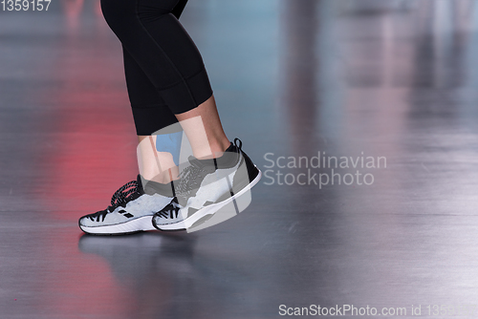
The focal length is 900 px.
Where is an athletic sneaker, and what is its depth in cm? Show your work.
Position in the image: (209, 190)
Edges: (158, 228), (250, 160)
Size in the image = sqrt((250 - 158)^2 + (228 - 160)^2) = 114 px
Real size ≈ 26.2 cm
Distance = focal length * real size / size in the image = 900 * 26.2 / 114 = 206.8 cm
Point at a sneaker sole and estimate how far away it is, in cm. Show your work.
Position in the image: (206, 210)
Edges: (159, 229), (261, 177)
Size in the image = sqrt((261 - 159)^2 + (229 - 177)^2) = 114 px
Real size ≈ 26.3 cm
Distance = focal length * real size / size in the image = 900 * 26.3 / 114 = 207.6 cm
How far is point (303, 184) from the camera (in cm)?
241.4
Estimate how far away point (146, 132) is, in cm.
214.2
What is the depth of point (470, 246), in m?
2.002
